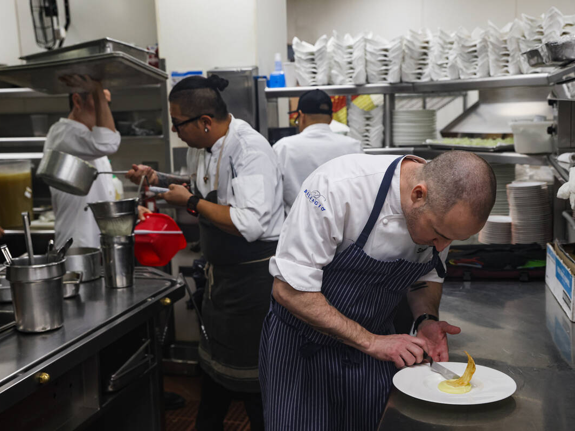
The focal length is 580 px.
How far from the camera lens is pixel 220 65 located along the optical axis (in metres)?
4.24

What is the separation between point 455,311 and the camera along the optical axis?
223 centimetres

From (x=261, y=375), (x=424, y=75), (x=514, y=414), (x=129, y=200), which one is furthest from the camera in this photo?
(x=424, y=75)

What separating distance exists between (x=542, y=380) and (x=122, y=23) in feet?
14.6

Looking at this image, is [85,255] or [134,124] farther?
[134,124]

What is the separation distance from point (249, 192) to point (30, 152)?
3.50m

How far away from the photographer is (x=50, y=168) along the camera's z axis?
8.45ft

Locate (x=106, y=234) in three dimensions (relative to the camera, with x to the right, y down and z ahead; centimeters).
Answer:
(-75, 8, 239)

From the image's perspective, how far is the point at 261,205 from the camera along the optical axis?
2440 millimetres

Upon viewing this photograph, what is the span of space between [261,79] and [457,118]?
143 cm

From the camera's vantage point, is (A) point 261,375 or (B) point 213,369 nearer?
(A) point 261,375

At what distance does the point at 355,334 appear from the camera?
1.51 m

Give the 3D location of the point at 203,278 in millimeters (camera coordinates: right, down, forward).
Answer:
(-509, 383, 3500)

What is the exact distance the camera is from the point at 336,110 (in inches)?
245

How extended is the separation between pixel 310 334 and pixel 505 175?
2362 mm

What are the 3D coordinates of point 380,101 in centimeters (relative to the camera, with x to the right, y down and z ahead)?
(67, -83, 417)

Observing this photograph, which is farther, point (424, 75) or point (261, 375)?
point (424, 75)

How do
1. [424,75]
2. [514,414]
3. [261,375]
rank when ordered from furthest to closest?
1. [424,75]
2. [261,375]
3. [514,414]

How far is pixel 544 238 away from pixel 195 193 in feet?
6.13

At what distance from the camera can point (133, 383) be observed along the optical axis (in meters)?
2.26

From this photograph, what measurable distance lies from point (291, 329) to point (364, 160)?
0.54 meters

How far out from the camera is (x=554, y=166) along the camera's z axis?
2.45m

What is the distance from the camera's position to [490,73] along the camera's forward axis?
335cm
